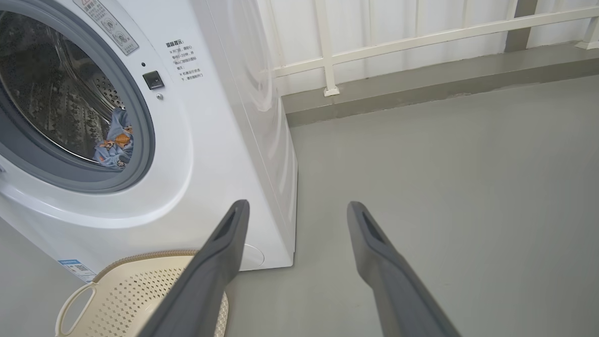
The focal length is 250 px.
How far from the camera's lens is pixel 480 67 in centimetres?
97.7

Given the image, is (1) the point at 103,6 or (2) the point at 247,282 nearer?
(1) the point at 103,6

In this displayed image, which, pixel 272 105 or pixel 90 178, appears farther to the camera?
pixel 272 105

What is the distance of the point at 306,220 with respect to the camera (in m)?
0.644

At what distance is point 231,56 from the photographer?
0.342m

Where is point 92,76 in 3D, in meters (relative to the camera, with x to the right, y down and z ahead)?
(-0.539, -0.238, 0.607)

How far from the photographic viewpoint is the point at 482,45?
105.1 centimetres

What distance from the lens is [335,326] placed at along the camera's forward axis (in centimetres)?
43.3

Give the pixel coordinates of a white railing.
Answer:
(422, 38)

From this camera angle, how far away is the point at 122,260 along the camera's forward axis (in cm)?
50.0

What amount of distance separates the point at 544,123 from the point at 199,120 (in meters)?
0.934

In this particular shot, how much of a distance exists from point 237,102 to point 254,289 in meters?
0.395

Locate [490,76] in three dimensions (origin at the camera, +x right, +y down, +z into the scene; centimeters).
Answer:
(70.3, -33.7, 91.7)

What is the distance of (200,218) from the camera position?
0.445 metres

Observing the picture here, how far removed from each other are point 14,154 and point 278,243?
495mm

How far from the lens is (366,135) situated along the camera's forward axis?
0.901 metres

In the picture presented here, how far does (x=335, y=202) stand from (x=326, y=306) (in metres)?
0.273

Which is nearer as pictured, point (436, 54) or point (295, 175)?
point (295, 175)
